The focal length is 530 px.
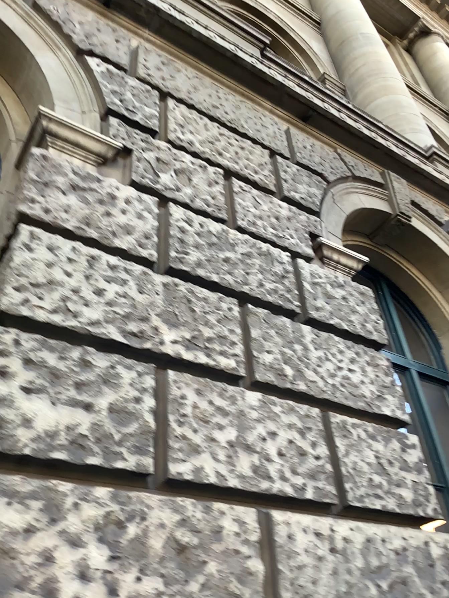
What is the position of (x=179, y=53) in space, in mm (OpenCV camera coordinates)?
(-333, -1830, 3944)

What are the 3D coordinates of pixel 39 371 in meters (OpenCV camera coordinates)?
(-0.64, 0.25, 1.85)

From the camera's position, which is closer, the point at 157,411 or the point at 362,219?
the point at 157,411

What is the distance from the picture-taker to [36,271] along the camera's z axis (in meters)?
2.08

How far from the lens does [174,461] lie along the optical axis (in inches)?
78.3

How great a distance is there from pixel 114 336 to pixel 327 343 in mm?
1286

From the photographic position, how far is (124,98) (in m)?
3.17

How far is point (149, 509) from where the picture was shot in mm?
1808

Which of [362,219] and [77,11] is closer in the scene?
[77,11]

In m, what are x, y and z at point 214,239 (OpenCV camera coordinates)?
(-0.05, -0.33, 2.88)

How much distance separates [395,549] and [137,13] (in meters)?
3.69

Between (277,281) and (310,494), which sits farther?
(277,281)

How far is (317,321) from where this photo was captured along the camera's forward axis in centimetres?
298

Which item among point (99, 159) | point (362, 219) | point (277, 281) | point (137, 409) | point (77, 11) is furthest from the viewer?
point (362, 219)

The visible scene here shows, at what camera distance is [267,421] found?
7.72ft

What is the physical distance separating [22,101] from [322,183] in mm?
2192

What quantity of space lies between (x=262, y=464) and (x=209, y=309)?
2.46 feet

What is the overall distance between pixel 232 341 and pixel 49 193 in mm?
1058

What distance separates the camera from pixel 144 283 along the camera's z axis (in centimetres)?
239

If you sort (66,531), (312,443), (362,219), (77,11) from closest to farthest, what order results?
(66,531), (312,443), (77,11), (362,219)

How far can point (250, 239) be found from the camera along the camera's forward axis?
3062 mm

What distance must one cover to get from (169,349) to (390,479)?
1270 millimetres

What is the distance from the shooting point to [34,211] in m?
2.27
